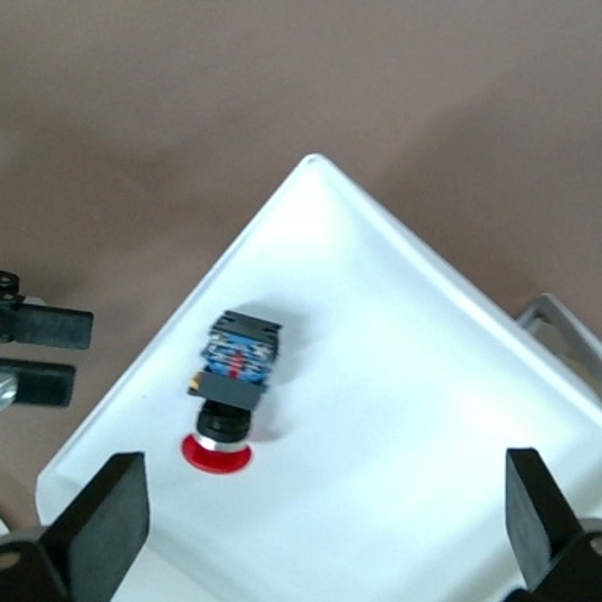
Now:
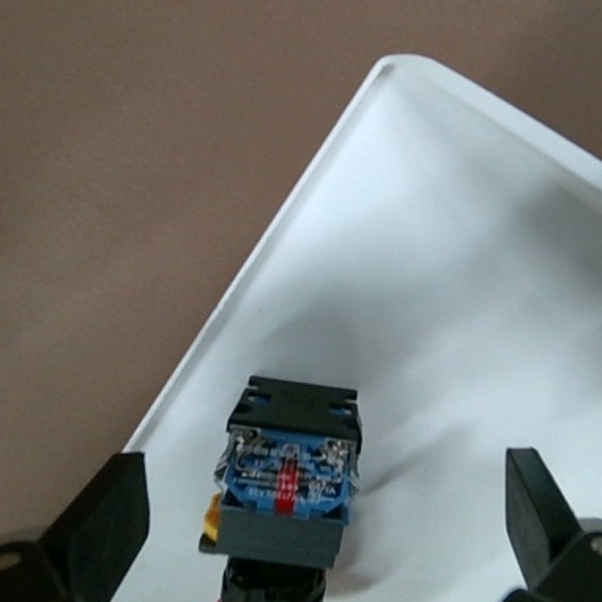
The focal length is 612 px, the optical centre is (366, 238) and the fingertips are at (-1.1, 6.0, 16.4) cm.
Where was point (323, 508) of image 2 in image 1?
[253, 378]
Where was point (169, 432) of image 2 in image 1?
[178, 334]
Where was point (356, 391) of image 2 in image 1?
[281, 325]
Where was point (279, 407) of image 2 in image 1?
[238, 325]
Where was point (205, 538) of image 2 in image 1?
[191, 388]
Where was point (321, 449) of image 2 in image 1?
[255, 348]
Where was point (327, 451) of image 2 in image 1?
[258, 349]
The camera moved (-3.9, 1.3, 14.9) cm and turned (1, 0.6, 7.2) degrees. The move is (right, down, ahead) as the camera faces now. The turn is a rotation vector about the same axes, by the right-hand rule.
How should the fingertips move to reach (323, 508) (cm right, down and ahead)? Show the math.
Match in image 1: (253, 378)
Lens distortion: small
With the camera's turn undone = (253, 378) rotated by (-1, -0.6, -7.2) degrees = (265, 403)
Shift in y = 403 - 508 = -105 px
Pixels from centre = 403 - 238 = 165 px
Depth = (focal length * move down - pixels from centre * move ahead) / shift = (612 * 1.3 - 165 * 14.9) / (-105) = (795.6 - 2458.5) / (-105) = -1662.9 / (-105) = 15.8 cm
Right of the camera = (x - centre x) * depth / focal length = (323 - 366) * 15.8 / 612 = -1.1 cm
Down from the camera = (y - centre y) * depth / focal length = (508 - 238) * 15.8 / 612 = 7.0 cm
Offset = (right, down, depth) - fingertips = (-1.1, 7.0, 15.8) - (-1.1, 6.0, 16.4) = (0.0, 1.0, -0.6) cm
Would the fingertips close on that exact spot? yes
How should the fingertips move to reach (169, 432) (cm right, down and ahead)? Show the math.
Match in image 1: (178, 334)
Lens distortion: small
With the camera's turn undone = (178, 334) rotated by (-1, -0.6, -7.2) degrees = (185, 369)
Shift in y = 369 - 432 = -63 px
Pixels from centre = 369 - 238 = 131 px
Depth = (focal length * move down - pixels from centre * move ahead) / shift = (612 * 1.3 - 131 * 14.9) / (-63) = (795.6 - 1951.9) / (-63) = -1156.3 / (-63) = 18.4 cm
Right of the camera = (x - centre x) * depth / focal length = (169 - 366) * 18.4 / 612 = -5.9 cm
Down from the camera = (y - centre y) * depth / focal length = (432 - 238) * 18.4 / 612 = 5.8 cm
Offset = (right, down, depth) - fingertips = (-5.9, 5.8, 18.4) - (-1.1, 6.0, 16.4) = (-4.8, -0.2, 2.0) cm
Would the fingertips close on that exact spot? no
